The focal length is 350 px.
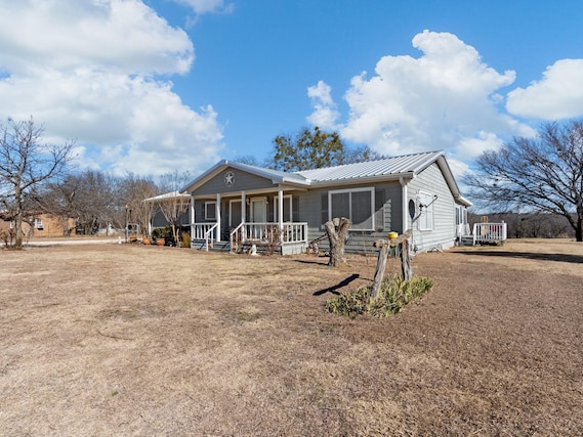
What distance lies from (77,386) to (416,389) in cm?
266

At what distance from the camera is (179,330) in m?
4.09

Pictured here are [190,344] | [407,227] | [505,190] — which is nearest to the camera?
[190,344]

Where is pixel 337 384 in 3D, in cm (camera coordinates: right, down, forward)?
(37, 132, 273)

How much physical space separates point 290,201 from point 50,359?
11.8 m

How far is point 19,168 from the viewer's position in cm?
1410

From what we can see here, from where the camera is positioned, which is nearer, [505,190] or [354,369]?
[354,369]

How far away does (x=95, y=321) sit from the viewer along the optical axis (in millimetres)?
4417

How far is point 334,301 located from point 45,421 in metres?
3.55

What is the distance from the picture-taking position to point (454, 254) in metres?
13.0

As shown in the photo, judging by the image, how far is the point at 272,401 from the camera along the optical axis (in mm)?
2488

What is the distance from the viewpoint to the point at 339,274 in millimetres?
7801

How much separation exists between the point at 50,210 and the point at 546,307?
17650 mm

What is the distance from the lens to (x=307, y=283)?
22.2ft

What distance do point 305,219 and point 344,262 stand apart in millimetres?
4615

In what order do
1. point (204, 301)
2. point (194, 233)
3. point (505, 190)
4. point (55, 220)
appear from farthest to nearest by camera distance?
point (55, 220)
point (505, 190)
point (194, 233)
point (204, 301)

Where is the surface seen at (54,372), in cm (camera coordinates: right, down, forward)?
(-205, 133, 302)

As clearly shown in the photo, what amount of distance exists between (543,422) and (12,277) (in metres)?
9.32

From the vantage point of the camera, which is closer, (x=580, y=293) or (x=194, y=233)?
(x=580, y=293)

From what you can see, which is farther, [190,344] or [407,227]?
[407,227]

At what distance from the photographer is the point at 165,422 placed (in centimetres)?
225

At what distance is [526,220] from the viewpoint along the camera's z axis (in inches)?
1215

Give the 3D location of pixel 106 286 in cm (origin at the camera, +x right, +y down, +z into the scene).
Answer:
(-358, 131, 672)
